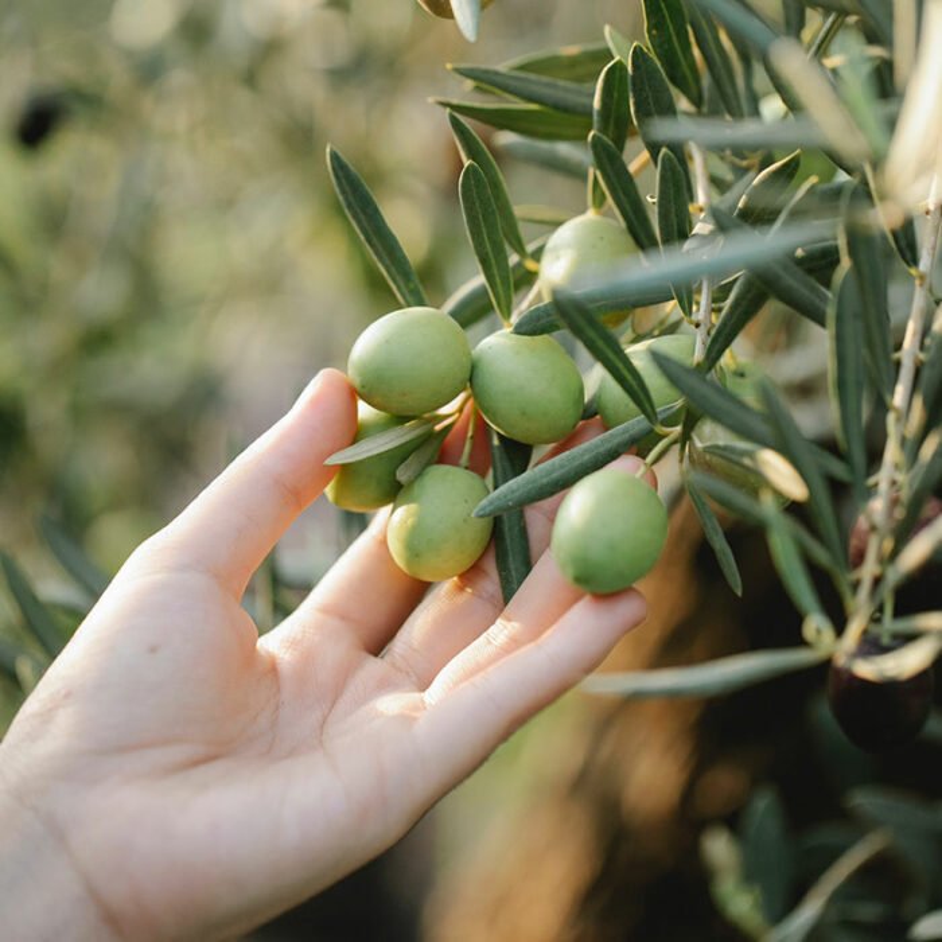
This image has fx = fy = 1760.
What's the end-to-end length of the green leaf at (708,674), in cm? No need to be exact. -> 5 cm
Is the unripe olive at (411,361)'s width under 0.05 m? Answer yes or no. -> yes
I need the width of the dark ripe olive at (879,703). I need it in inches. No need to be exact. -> 1 in
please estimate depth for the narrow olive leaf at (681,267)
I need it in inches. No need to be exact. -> 12 in
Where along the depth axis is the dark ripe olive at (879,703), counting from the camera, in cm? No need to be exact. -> 36 cm
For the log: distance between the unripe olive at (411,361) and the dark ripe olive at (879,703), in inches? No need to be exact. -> 5 in
